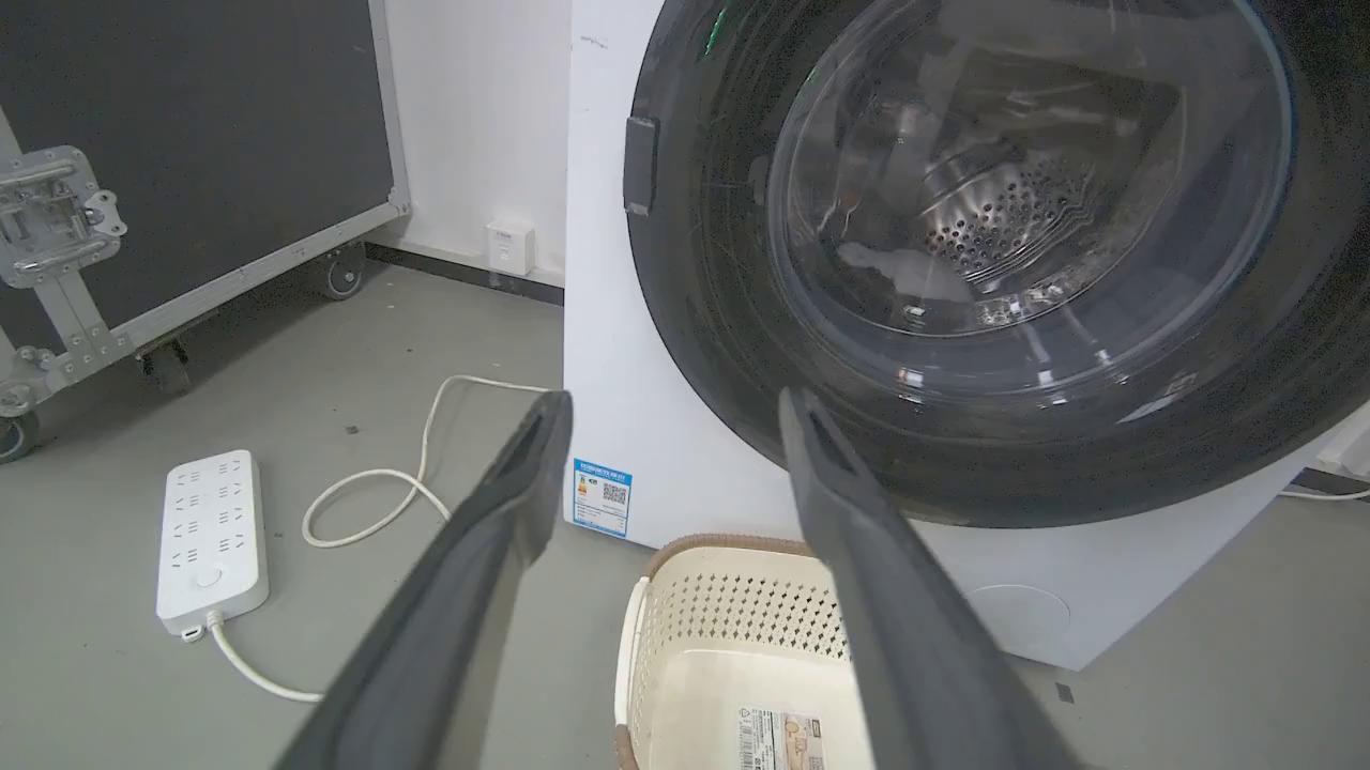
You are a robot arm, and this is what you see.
deeper of the white power strip at (x=211, y=565) and the big white washing machine:
white power strip
breadth of the white power strip at (x=211, y=565) (centimeters):
10.7
real distance the big white washing machine at (x=982, y=215) to the white power strip at (x=211, y=565) (centimeters):
80.8
